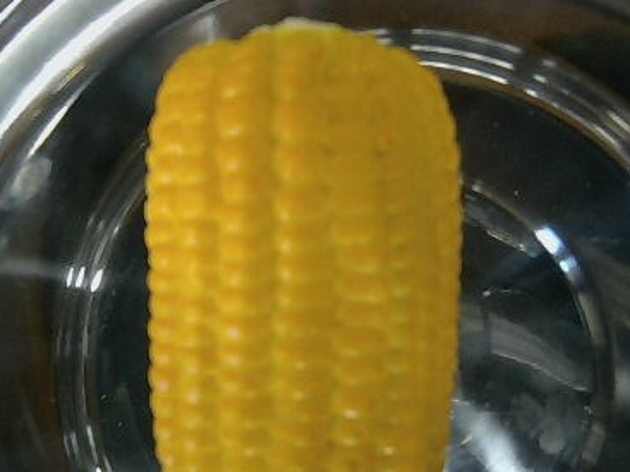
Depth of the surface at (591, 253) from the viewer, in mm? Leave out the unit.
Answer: 247
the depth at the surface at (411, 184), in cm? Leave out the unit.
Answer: 12.2
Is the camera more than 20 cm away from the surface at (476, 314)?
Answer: yep
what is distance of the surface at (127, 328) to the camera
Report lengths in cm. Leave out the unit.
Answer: 25.3
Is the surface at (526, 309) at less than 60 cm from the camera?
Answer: yep
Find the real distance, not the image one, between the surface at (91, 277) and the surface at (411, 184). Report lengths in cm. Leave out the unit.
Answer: 15.1
